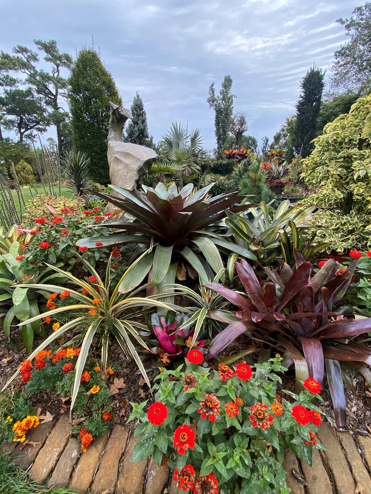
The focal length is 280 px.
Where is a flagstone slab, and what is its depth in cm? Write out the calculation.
Pixel: (51, 450)
Endpoints: (35, 481), (67, 417)
Size in pixels = √((67 - 35)² + (481 - 417)²) = 72 px
Real size ≈ 19.3 cm
Distance = focal length × real size / size in pixels = 280 × 19.3 / 72 = 75.1 cm
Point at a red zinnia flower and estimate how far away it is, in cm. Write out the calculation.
Pixel: (183, 438)
Endpoints: (180, 454), (186, 424)
Size in pixels = √((186 - 180)² + (454 - 424)²) = 31 px
Real size ≈ 6.5 cm
Distance = focal length × real size / size in pixels = 280 × 6.5 / 31 = 58.7 cm
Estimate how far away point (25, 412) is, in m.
0.774
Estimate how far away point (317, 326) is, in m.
0.800
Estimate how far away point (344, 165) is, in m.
1.044
